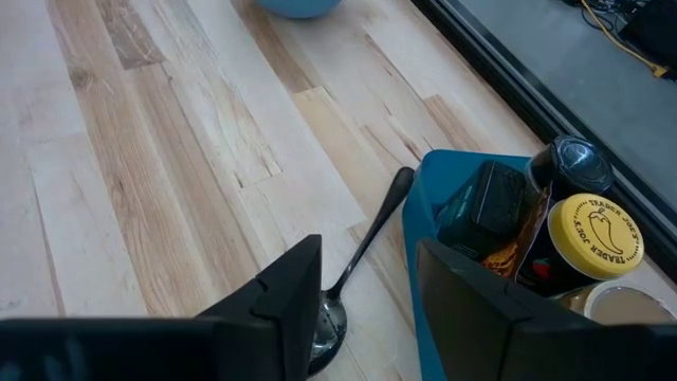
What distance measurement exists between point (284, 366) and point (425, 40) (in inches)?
17.30

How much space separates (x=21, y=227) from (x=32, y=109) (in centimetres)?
11.1

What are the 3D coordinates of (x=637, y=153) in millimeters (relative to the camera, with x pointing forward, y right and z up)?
(1702, 1489, 193)

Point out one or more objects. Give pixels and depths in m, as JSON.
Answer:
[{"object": "black spoon", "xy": [360, 254], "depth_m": 0.273}, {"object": "dark bottle", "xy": [568, 164], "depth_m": 0.215}, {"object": "blue bin", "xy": [421, 222], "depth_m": 0.243}, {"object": "yellow-capped jar", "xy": [589, 235], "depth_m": 0.188}]

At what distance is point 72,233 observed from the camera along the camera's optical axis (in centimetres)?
24.7

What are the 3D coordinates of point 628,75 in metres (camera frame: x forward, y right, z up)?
(2.025, 1.720, 0.694)

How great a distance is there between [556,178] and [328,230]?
16.5 centimetres

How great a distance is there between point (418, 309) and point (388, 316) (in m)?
0.023

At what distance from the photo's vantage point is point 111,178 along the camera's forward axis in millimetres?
272

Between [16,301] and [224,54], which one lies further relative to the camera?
[224,54]

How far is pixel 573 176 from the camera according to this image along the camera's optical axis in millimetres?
210

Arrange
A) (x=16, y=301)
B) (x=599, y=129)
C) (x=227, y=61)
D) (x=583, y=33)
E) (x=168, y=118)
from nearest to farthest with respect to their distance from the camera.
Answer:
(x=16, y=301), (x=168, y=118), (x=227, y=61), (x=599, y=129), (x=583, y=33)

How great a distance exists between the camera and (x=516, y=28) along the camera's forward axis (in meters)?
2.099

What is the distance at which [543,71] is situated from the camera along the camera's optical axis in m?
1.926

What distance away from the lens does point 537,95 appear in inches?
15.01

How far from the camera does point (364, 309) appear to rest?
25.7cm

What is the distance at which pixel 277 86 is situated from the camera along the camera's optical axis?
0.348m

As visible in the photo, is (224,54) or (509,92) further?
(509,92)
